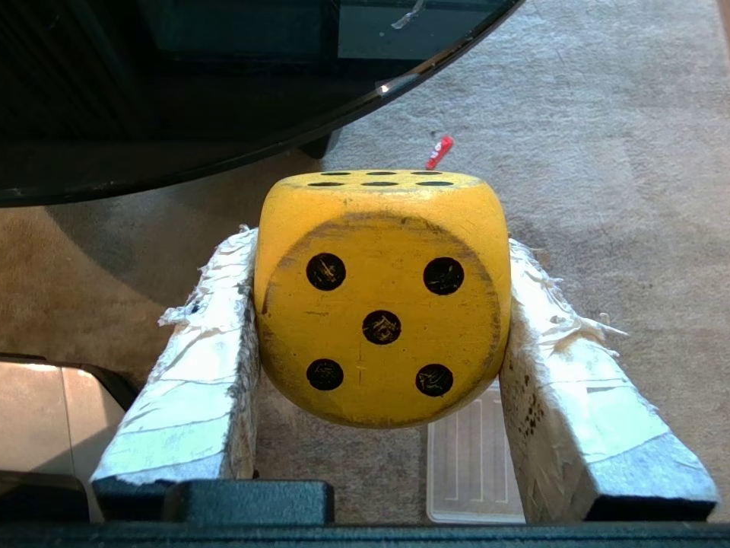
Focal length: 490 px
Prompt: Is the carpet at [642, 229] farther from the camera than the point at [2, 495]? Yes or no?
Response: Yes.

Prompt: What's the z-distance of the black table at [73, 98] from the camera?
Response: 11.2 inches.

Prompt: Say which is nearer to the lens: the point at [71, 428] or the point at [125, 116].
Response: The point at [125, 116].

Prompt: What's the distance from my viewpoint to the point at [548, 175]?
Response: 31.4 inches.

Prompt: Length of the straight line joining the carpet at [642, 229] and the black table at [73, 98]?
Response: 31.0 inches.

